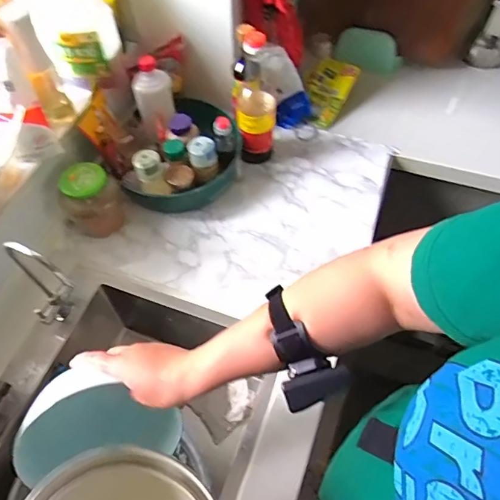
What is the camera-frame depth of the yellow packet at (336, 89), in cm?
108.4
